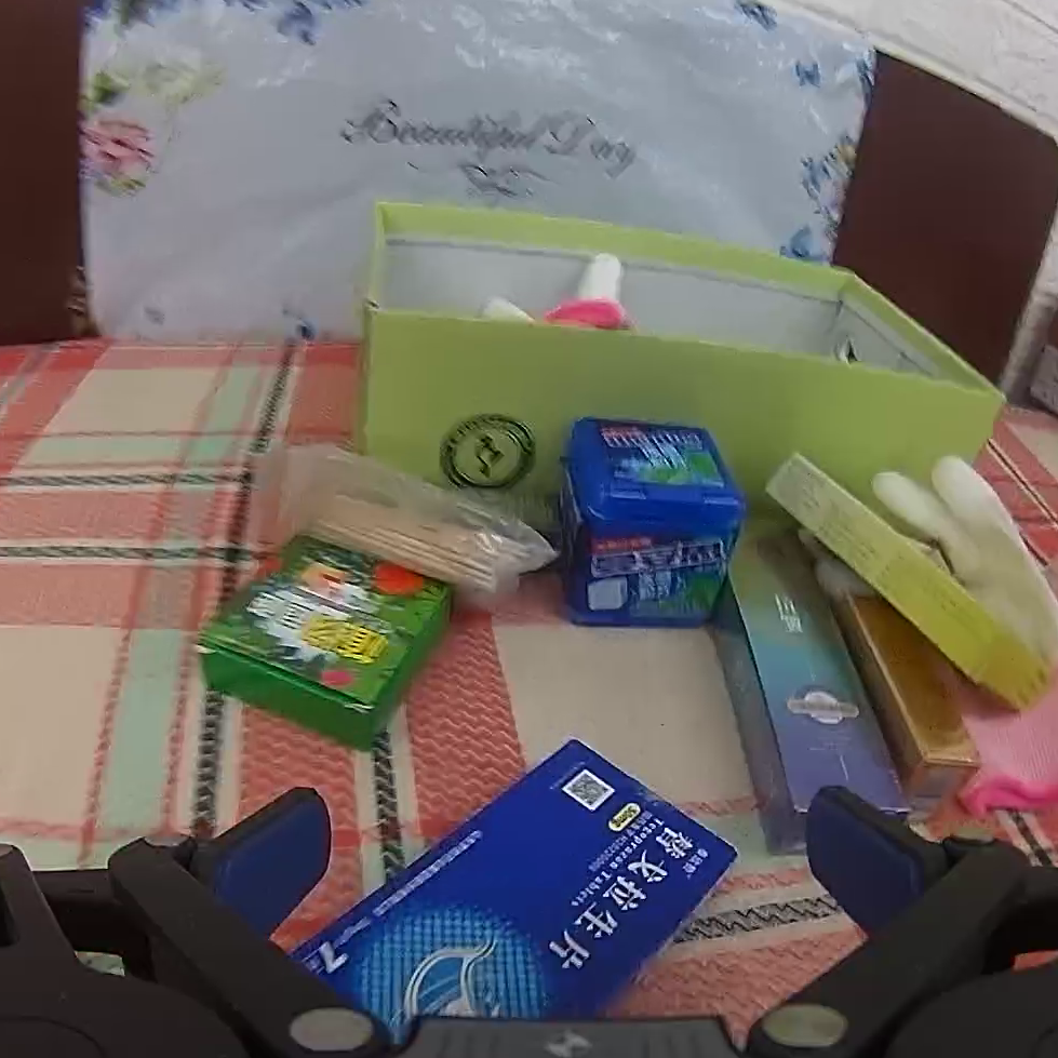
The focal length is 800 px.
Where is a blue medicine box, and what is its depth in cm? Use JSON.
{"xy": [653, 509], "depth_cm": 25.0}
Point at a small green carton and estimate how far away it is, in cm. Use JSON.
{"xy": [329, 635], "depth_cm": 22.6}
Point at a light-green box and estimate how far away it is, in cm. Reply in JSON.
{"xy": [773, 353], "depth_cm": 28.0}
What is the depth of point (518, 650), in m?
0.26
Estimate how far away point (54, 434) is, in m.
0.31
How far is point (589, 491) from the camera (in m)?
0.25
